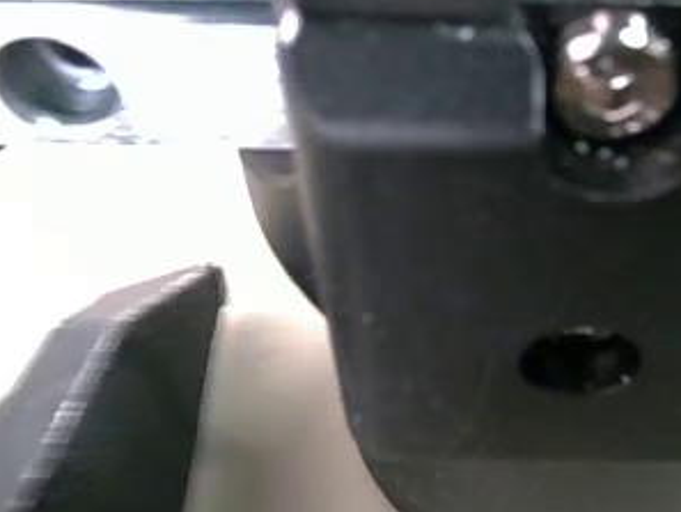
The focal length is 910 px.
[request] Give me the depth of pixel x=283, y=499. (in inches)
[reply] roughly 3.6in
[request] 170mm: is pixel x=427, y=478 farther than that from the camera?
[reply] no
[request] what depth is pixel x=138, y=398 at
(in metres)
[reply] roughly 0.075m
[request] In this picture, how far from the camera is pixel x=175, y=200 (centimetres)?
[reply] roughly 11.5cm
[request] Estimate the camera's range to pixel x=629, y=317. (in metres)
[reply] roughly 0.046m
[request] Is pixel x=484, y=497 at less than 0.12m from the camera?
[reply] yes
